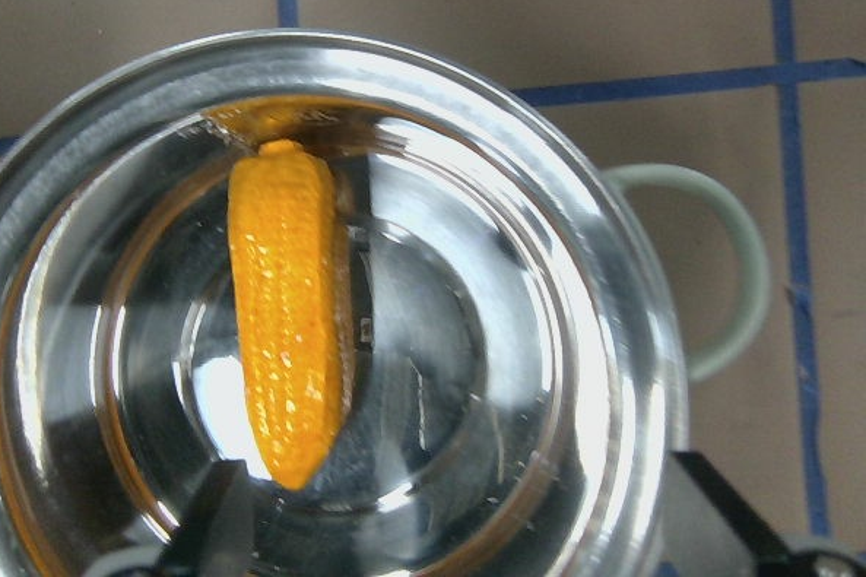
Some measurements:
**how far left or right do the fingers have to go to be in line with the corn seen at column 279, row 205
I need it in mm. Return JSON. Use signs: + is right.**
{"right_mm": -58}

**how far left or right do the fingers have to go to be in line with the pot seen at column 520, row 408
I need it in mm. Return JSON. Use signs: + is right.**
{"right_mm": 37}

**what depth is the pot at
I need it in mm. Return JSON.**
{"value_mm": 280}

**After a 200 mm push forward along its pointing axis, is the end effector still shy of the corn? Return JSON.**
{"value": false}

